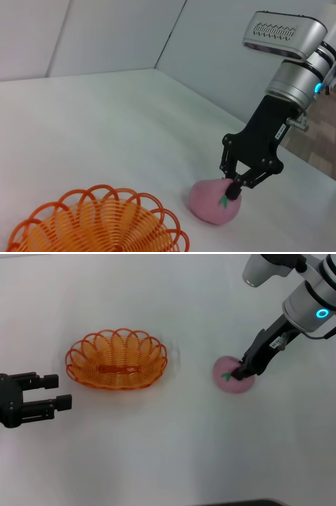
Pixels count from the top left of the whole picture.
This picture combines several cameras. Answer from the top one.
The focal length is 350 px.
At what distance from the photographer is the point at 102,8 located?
1.890 feet

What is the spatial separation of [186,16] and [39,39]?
1.356 ft

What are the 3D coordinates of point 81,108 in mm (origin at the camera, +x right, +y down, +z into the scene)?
(-133, -27, 536)

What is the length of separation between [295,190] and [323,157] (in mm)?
1676

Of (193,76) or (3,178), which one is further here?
(193,76)

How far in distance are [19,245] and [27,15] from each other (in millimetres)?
313

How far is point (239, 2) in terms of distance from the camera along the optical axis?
76.3 cm

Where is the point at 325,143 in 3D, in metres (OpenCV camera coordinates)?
(1.074, 0.123, 2.400)

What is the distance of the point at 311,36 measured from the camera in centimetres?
33.6

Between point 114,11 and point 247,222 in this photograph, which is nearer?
point 247,222

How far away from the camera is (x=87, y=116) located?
52.3 centimetres

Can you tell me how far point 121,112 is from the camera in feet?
1.928

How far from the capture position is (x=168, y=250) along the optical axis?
316mm

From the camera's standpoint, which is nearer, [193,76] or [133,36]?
[133,36]

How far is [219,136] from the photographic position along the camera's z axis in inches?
26.91

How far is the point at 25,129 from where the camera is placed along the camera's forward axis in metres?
0.430

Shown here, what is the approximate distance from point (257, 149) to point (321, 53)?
0.120 m
